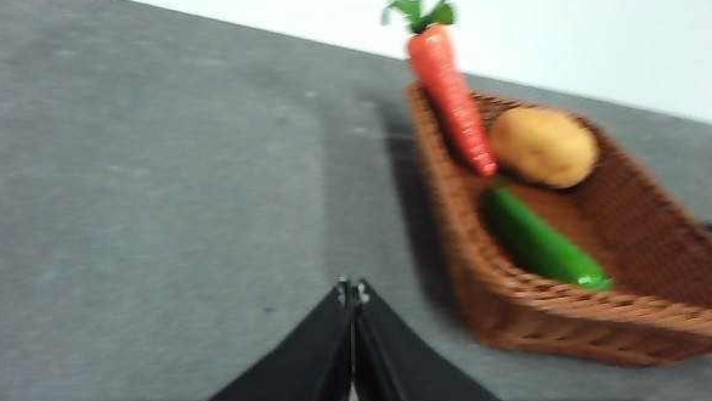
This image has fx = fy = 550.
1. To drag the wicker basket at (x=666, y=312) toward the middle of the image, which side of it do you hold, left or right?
left
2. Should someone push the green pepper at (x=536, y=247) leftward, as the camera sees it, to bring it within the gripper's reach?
yes
